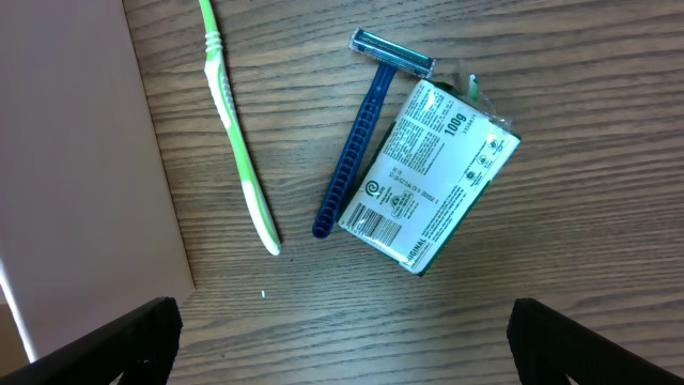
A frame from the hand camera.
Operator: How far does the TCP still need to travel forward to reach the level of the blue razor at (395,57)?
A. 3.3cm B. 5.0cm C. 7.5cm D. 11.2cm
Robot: D
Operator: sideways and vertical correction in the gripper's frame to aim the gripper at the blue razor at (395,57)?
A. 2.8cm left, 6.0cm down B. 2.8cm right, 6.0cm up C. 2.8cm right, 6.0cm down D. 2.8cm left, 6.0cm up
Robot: B
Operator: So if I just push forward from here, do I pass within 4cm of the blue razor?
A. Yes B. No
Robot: B
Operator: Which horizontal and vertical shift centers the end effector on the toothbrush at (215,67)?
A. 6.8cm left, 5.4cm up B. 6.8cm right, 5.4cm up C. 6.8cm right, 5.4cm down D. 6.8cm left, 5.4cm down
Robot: A
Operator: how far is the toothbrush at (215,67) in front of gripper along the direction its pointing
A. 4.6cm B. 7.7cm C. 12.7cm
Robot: C
